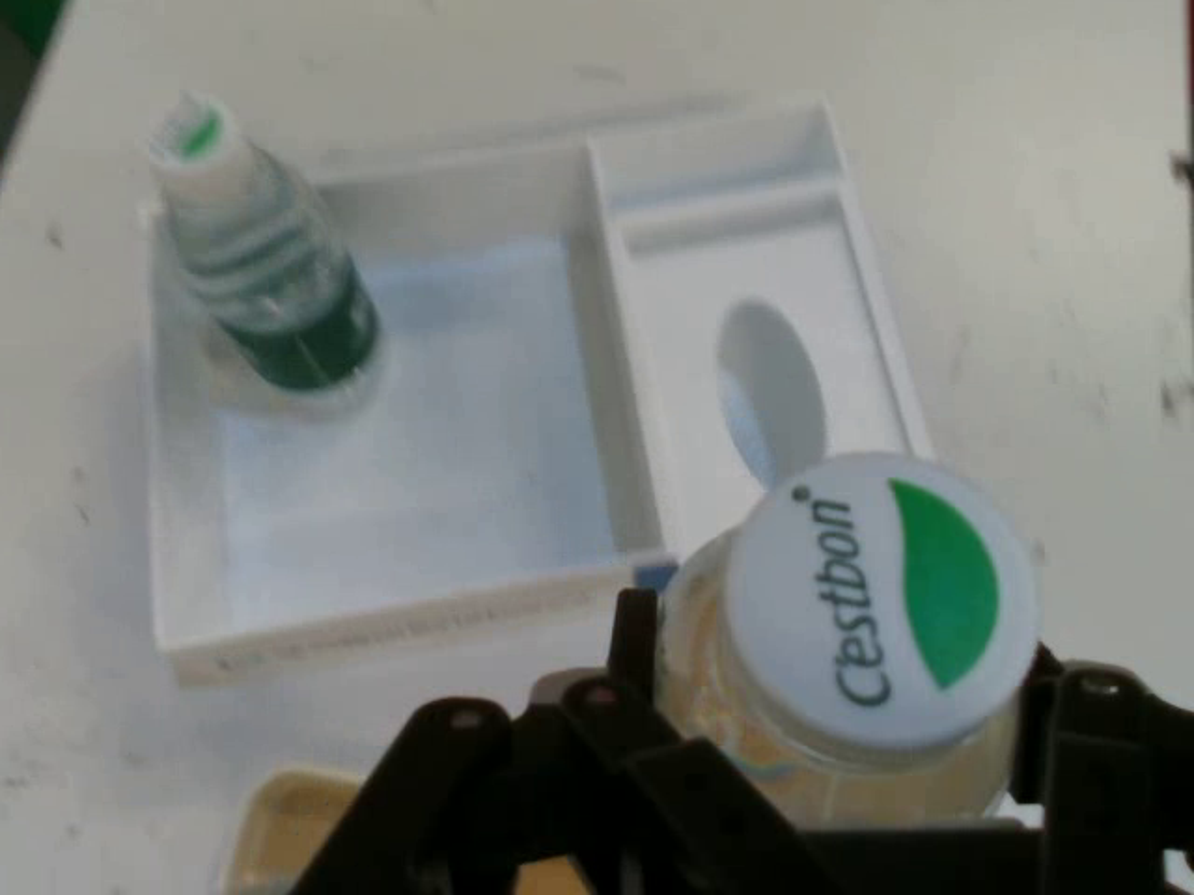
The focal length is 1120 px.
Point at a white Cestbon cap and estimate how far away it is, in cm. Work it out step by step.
Location: (881, 595)
Endpoints: (726, 603), (1034, 603)
Size in pixels = 1034 − 726 = 308 px
Physical size ≈ 3.7 cm
Depth = focal length × physical size ÷ size in pixels = 1120 × 3.7 ÷ 308 = 13.5 cm
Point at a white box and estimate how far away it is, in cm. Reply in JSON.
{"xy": [553, 336], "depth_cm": 53.9}
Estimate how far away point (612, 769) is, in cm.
11.7
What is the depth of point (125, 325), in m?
0.556
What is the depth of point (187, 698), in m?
0.487
